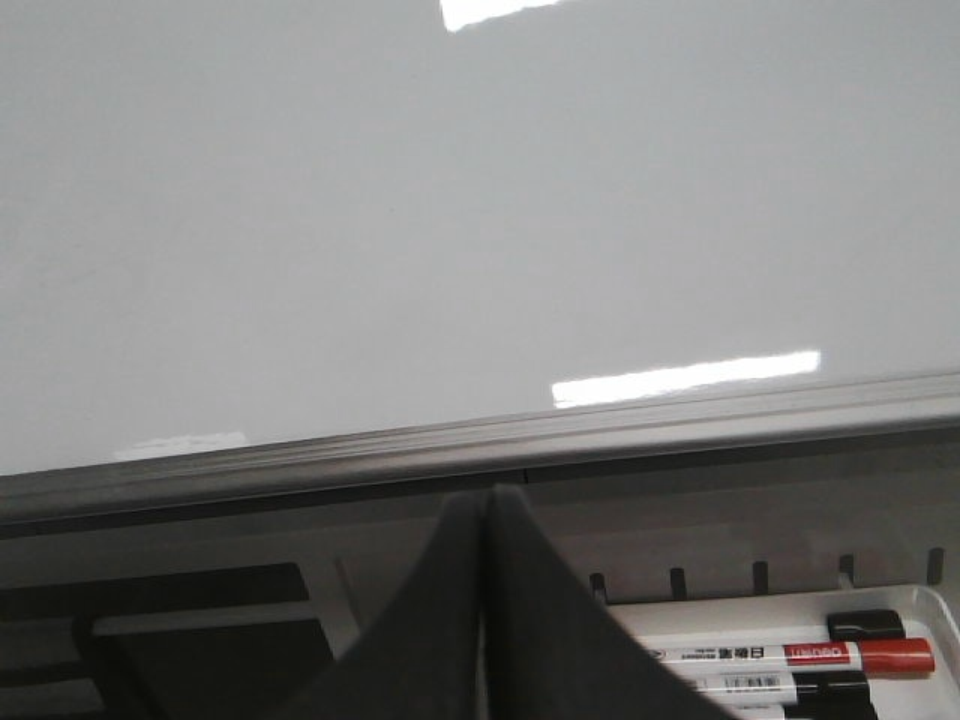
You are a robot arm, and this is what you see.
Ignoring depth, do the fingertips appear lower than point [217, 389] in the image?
yes
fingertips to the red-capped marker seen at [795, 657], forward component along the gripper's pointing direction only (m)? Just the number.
0.174
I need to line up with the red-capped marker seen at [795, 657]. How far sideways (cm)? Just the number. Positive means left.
-14.8
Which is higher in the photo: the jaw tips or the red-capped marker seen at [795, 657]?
the jaw tips
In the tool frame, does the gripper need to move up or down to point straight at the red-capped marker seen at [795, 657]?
down
